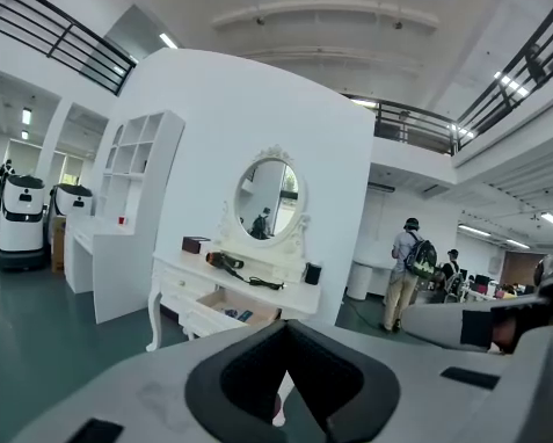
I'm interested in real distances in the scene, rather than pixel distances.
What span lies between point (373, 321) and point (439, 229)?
8.585 ft

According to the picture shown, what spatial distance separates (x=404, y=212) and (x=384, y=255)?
0.995 metres

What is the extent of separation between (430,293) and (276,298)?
155.78 inches

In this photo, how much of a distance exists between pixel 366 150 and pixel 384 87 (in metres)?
4.321

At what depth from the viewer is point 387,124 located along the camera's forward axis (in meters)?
2.568

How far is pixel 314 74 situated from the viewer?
379.6 cm

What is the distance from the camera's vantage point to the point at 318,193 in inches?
44.17

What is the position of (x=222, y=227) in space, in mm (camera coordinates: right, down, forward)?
(-394, 44, 1240)

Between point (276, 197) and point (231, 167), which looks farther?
point (231, 167)

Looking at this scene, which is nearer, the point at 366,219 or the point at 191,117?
the point at 191,117

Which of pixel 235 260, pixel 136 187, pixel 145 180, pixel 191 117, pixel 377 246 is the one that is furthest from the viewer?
pixel 377 246

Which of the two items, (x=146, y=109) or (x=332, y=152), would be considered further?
(x=146, y=109)

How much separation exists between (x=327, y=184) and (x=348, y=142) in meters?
0.348

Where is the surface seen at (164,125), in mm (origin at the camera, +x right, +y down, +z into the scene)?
(-999, -865, 1332)

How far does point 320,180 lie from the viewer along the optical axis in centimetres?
112.7

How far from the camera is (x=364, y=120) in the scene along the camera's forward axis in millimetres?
1094

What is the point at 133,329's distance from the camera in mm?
1050

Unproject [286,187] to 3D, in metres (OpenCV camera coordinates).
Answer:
(0.070, -0.233, 1.182)

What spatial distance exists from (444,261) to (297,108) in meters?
4.124

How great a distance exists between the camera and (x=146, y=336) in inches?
40.75

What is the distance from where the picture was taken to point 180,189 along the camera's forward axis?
1.464 meters

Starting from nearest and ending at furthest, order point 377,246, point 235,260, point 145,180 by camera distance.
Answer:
point 235,260, point 145,180, point 377,246

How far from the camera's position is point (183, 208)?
142.9cm
